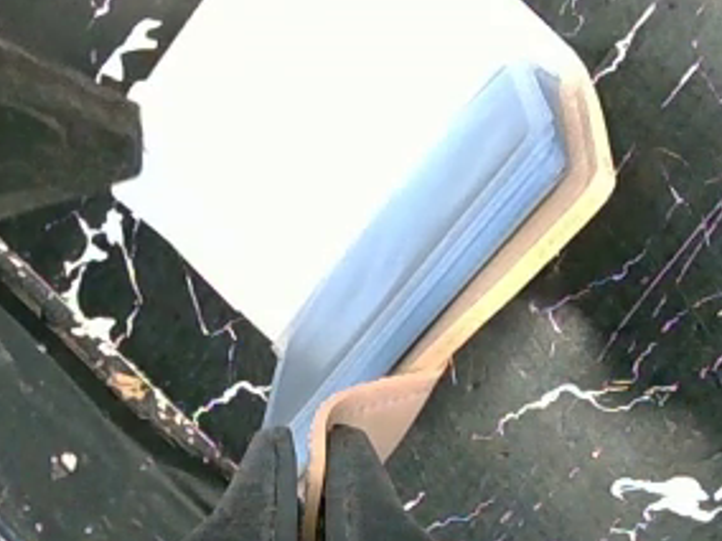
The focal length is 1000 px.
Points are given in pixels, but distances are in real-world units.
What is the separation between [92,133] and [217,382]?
5.91 inches

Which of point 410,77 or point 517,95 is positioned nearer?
point 517,95

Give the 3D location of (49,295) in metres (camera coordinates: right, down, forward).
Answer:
(-0.093, 0.008, 0.296)

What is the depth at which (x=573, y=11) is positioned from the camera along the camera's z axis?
221mm

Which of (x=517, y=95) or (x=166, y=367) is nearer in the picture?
(x=517, y=95)

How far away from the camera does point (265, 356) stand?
0.870ft

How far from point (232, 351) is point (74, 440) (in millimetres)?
69

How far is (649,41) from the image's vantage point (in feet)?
0.709

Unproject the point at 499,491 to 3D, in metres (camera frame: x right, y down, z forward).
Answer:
(0.034, 0.055, 0.245)

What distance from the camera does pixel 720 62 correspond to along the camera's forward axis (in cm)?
21.1

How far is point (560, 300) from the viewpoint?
232mm

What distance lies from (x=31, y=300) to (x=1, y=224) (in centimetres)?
2.5

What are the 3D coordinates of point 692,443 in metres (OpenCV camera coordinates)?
(0.074, 0.039, 0.225)

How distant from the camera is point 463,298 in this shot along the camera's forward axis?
0.160 meters

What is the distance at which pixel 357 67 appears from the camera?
0.237m

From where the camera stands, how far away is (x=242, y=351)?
0.268 metres

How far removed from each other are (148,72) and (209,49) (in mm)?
21

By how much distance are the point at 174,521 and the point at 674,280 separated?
160 millimetres

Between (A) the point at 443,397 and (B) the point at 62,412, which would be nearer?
(A) the point at 443,397

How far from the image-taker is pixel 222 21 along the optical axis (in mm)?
253

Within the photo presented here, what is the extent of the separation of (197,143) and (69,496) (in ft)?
0.403

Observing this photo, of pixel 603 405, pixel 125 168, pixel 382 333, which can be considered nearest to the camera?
pixel 125 168

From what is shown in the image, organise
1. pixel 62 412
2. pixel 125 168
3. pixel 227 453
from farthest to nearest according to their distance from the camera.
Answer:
pixel 62 412, pixel 227 453, pixel 125 168
